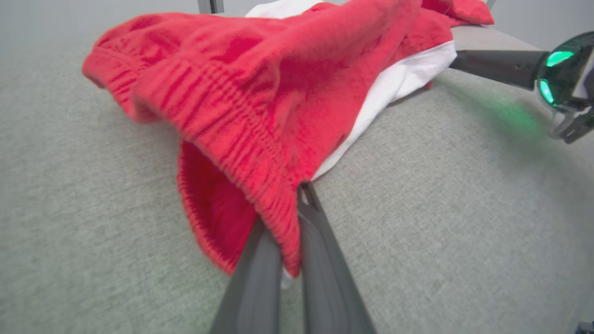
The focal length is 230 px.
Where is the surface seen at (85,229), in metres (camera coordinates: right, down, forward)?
(-0.097, 0.032, 0.102)

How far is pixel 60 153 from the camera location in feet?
0.409

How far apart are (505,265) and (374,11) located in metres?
0.157

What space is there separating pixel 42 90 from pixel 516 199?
34.1 centimetres

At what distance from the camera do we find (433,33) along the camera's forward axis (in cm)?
17.7

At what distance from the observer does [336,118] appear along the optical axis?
13.3 centimetres

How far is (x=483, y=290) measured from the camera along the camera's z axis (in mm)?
108

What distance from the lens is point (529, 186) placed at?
0.151m

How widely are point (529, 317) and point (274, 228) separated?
13.7 centimetres

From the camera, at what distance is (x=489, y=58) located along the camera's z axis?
16.7cm

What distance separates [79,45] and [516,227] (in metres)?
0.371

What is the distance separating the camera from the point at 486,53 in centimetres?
17.1

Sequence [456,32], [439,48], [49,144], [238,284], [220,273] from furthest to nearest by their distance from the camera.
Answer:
1. [456,32]
2. [439,48]
3. [49,144]
4. [220,273]
5. [238,284]

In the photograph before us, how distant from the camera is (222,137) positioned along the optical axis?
2.58 inches

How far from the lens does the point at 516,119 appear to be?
0.641 ft

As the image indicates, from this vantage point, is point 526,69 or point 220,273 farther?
point 526,69

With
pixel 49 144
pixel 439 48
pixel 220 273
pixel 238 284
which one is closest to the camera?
pixel 238 284

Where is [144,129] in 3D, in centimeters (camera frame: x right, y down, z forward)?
(-9.5, -1.9, 14.1)

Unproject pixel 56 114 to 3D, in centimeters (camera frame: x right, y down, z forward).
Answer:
(-15.8, -3.0, 14.4)

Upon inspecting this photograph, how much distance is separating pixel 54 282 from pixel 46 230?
0.086 feet

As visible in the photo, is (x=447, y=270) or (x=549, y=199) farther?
(x=549, y=199)

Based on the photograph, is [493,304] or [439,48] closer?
[493,304]

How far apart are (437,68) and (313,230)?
7.33 inches
